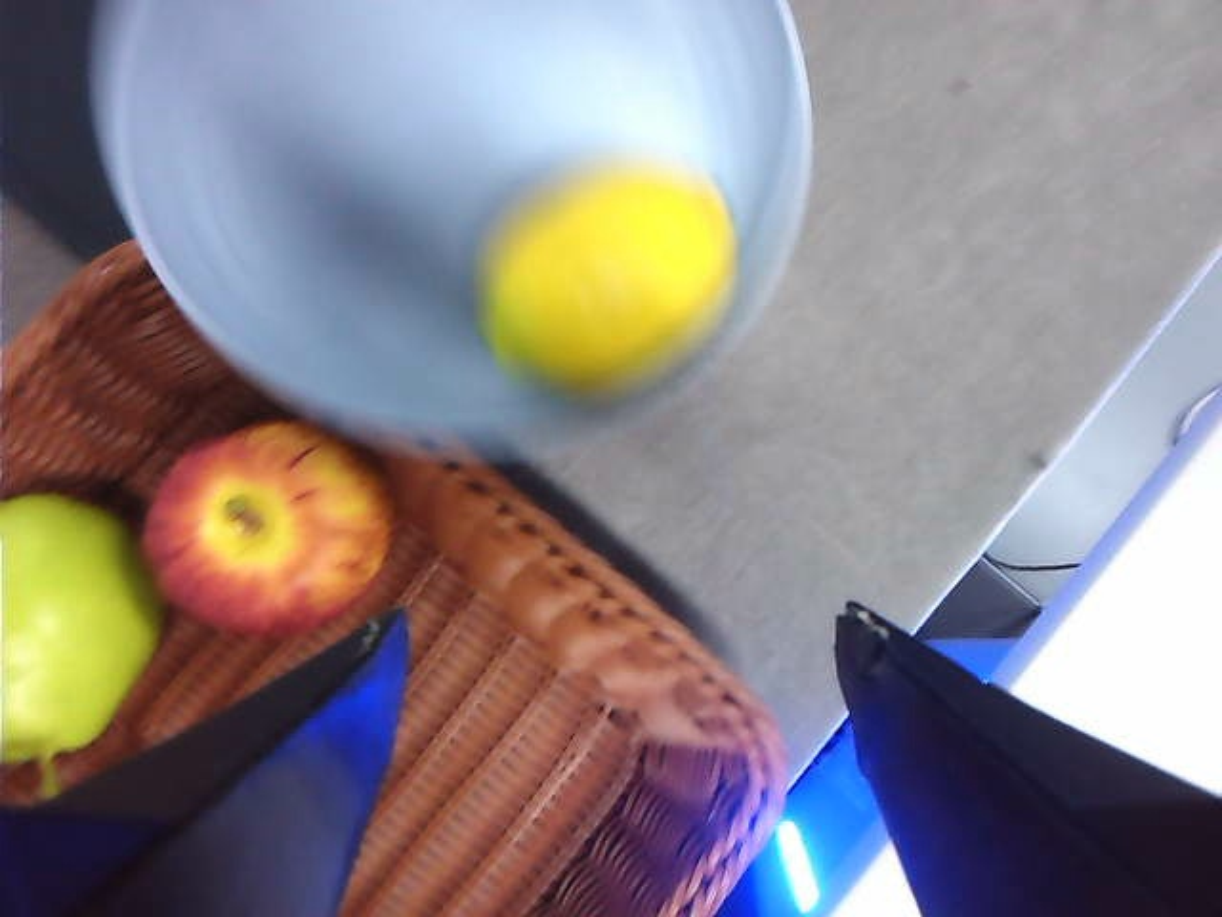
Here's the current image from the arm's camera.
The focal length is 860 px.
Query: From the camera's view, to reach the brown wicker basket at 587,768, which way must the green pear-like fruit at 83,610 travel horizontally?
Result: Right.
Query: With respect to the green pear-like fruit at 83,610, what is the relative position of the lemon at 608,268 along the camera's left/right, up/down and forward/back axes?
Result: Right 0.168m, then up 0.098m, then back 0.051m.
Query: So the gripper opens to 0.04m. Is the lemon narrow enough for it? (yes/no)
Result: No.
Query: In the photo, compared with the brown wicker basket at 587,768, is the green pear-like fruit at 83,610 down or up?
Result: Up.
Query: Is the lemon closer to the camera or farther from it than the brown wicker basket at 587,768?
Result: Closer.
